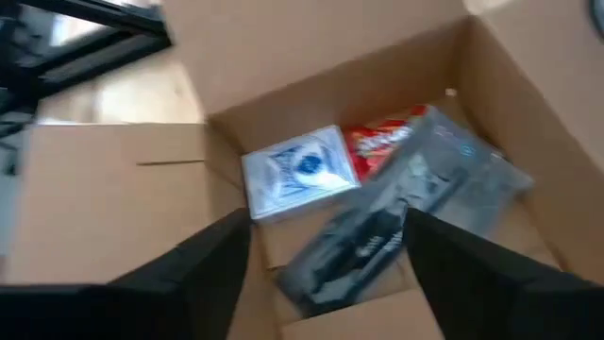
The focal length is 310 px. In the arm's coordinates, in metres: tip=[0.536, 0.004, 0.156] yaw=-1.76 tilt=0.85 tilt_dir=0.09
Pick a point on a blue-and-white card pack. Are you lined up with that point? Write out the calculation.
Blue-and-white card pack: pixel (298, 171)
Going straight down, the gripper lands at: (371, 272)
Error right in the image ≈ -0.053 m
Error up in the image ≈ 0.084 m
Image right, in the arm's axes = (cos(yaw), sin(yaw)) = (cos(-1.76), sin(-1.76)) = (-0.188, -0.982)
Image up, in the arm's axes = (-sin(yaw), cos(yaw)) = (0.982, -0.188)
Move = error right · image right + error up · image up = -0.053 · (-0.188, -0.982) + 0.084 · (0.982, -0.188) = (0.092, 0.036) m
Goal = tip + move = (0.536, 0.004) + (0.092, 0.036) = (0.628, 0.040) m
Length of the move = √(0.092² + 0.036²) = 0.099 m
Lined up (within 0.02 m)? 0.099 ≥ 0.02, so no
